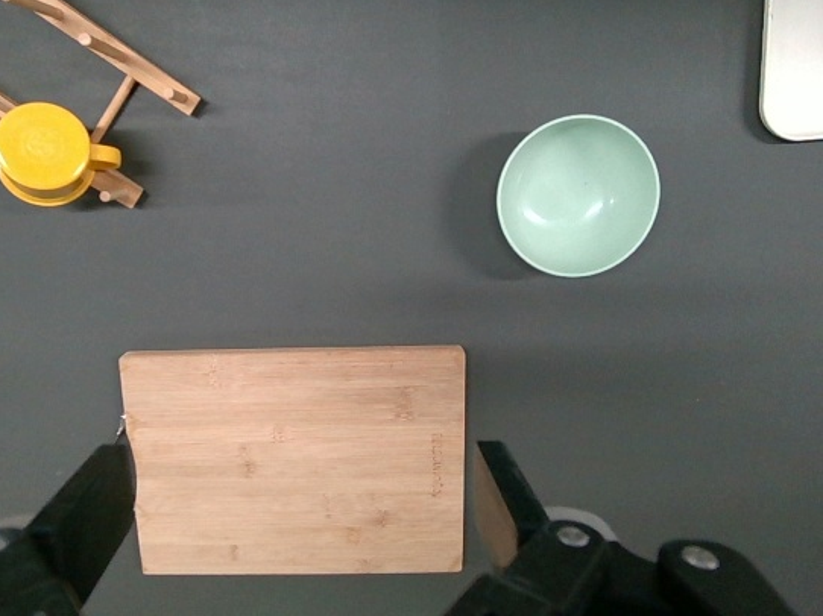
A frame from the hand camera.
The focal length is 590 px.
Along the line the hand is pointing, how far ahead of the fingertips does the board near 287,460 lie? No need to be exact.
0.40 metres
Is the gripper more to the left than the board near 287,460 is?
no
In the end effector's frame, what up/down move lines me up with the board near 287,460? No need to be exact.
down: 0.17 metres
